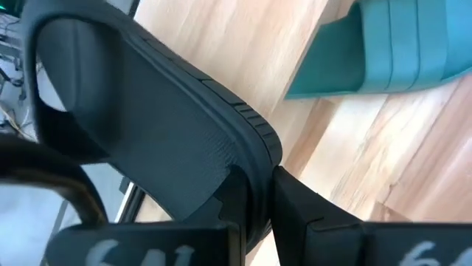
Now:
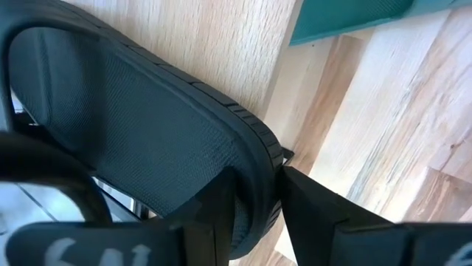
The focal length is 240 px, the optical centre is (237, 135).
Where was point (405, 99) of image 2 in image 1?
[361, 148]
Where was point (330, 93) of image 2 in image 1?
[310, 137]
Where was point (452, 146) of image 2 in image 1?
[390, 186]
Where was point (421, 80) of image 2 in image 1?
[371, 136]
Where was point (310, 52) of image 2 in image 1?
[299, 106]
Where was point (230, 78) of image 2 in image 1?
[253, 100]
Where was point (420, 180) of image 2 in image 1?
[369, 211]
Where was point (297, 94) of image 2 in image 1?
[285, 134]
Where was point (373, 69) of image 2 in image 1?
[340, 124]
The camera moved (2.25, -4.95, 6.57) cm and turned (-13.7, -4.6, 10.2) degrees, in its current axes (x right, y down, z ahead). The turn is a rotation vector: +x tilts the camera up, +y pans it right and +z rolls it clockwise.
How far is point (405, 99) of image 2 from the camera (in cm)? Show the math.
Match in image 1: (361, 148)
Lens distortion: small
With the camera's turn undone = (361, 148) rotated by (13.7, 4.6, -10.2) degrees = (385, 64)
Disparity in y = 64 - 99 = -35 px
Pixels from centre = 64 - 135 = -71 px
Depth = (focal length · move down - pixels from centre · move ahead) / disparity = (240 · (-4.95) - (-71) · 6.57) / (-35) = (-1188 - (-466.47)) / (-35) = -721.53 / (-35) = 20.6 cm
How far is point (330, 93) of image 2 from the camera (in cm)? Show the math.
Match in image 1: (310, 137)
Lens distortion: small
With the camera's turn undone = (310, 137) rotated by (13.7, 4.6, -10.2) degrees = (328, 62)
Disparity in y = 62 - 93 = -31 px
Pixels from centre = 62 - 135 = -73 px
Depth = (focal length · move down - pixels from centre · move ahead) / disparity = (240 · (-4.95) - (-73) · 6.57) / (-31) = (-1188 - (-479.61)) / (-31) = -708.39 / (-31) = 22.9 cm
